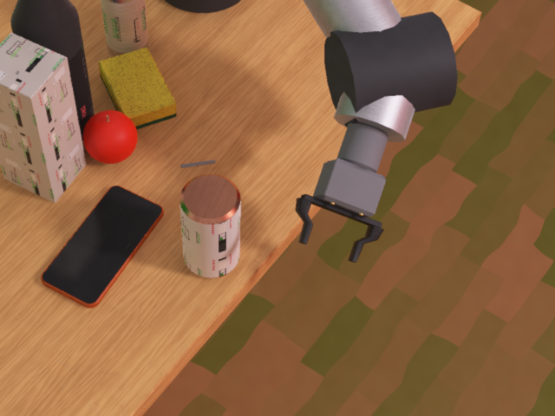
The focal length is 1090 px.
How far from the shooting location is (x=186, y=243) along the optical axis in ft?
4.016

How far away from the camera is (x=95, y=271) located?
1255mm

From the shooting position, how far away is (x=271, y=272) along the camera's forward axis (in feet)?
7.026

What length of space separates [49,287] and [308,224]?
1.023ft

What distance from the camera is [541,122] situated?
2381mm

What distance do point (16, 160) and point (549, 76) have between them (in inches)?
59.48

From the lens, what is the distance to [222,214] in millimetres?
1170

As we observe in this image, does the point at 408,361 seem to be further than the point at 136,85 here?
Yes

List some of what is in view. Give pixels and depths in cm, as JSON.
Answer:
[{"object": "box", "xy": [37, 119], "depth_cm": 118.7}, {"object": "can", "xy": [211, 225], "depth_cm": 117.0}]

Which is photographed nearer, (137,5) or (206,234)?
(206,234)

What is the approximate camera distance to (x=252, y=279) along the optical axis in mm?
1277

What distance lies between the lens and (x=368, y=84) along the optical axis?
114.3 cm

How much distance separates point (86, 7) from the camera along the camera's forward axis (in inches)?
59.08

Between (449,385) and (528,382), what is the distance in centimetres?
14.8

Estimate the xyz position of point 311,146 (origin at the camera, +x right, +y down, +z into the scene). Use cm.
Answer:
(4.3, -7.8, 138.0)

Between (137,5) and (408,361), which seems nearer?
(137,5)

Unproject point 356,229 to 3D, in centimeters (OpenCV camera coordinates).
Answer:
(16.0, 4.3, 220.6)

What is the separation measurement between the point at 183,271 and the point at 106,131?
195mm
